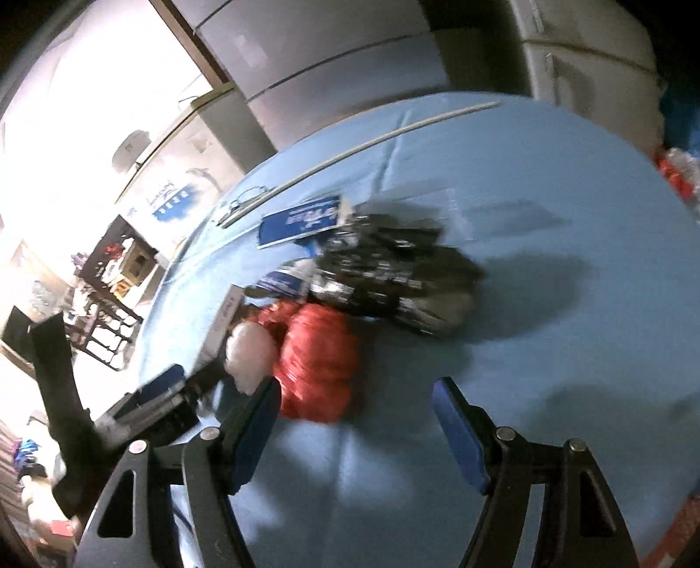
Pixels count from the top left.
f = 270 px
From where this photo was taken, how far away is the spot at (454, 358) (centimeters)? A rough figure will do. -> 16
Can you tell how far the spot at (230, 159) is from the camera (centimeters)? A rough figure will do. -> 83
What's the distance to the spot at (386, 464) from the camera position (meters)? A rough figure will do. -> 0.15
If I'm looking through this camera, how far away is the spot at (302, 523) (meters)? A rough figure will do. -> 0.15
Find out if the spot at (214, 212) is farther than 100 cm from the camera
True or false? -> False.
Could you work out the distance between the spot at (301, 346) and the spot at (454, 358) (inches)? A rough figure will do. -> 4
